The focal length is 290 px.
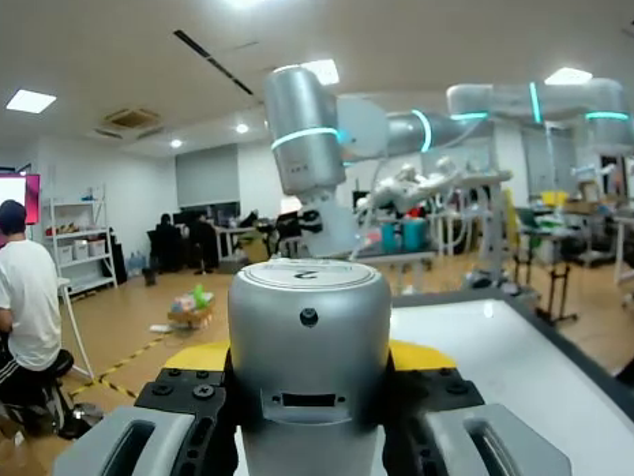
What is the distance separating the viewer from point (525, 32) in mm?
1723

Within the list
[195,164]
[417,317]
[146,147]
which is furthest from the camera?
[195,164]

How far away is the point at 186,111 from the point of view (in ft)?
11.65

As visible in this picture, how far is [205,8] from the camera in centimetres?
155.6

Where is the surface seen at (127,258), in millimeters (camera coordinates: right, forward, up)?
(-3466, 4480, -430)

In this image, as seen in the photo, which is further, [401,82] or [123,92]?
[401,82]

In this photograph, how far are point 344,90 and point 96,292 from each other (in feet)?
15.72

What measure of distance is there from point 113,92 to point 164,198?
3.21 m

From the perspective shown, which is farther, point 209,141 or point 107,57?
point 209,141

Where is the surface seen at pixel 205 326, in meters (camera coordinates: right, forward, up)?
(-1.063, 2.536, -0.861)

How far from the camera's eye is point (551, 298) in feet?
5.37

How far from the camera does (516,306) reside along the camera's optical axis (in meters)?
0.61

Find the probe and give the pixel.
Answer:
(308, 333)

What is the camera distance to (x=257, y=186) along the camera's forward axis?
527.8 cm

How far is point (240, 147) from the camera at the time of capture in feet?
17.16

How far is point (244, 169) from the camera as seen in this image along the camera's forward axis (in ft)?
17.30

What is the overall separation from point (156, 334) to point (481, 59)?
4557mm

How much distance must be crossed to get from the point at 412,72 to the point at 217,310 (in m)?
3.65
